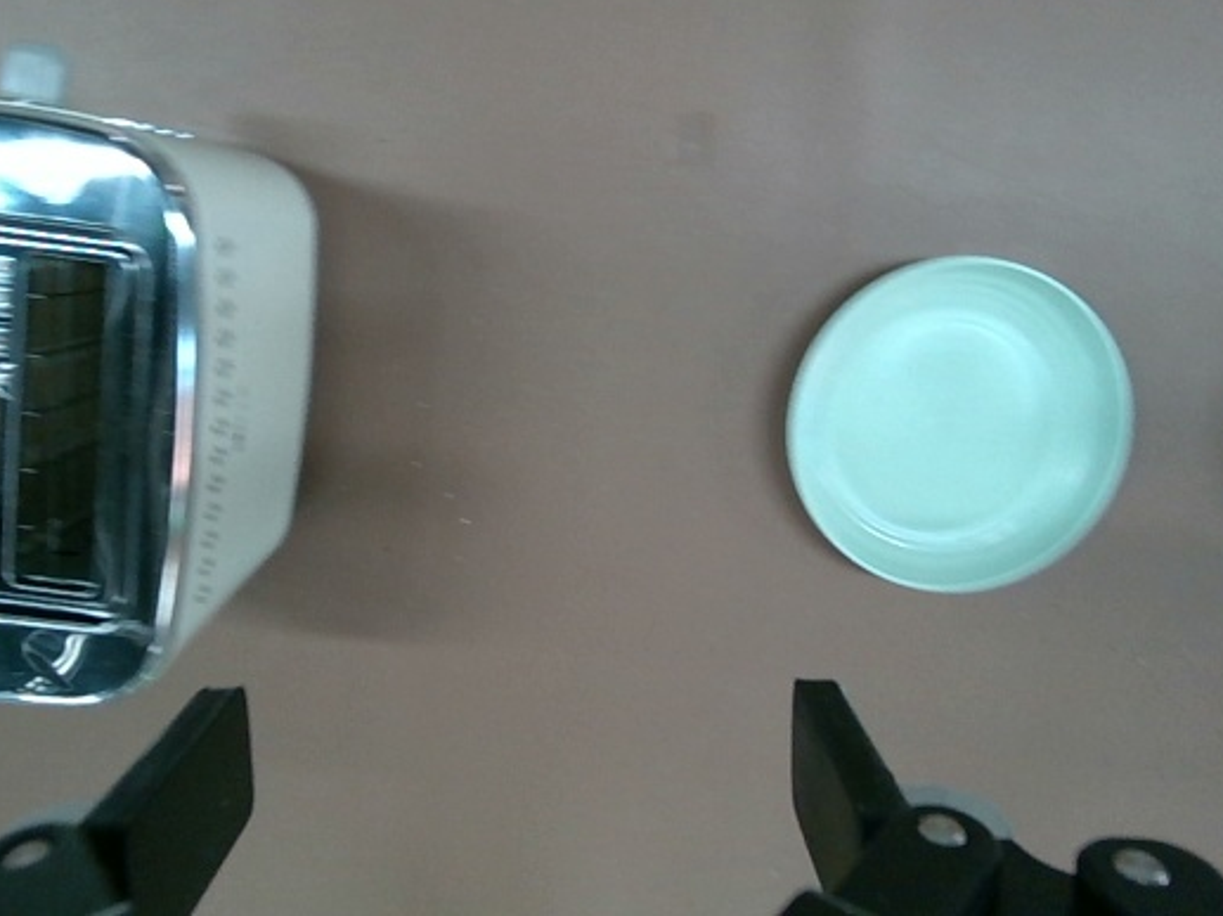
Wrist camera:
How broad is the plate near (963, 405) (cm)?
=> around 20.3 cm
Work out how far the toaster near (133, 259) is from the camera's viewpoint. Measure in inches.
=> around 14.0 in
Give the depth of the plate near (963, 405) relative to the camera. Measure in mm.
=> around 546 mm
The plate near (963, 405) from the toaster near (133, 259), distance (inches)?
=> around 17.7 in
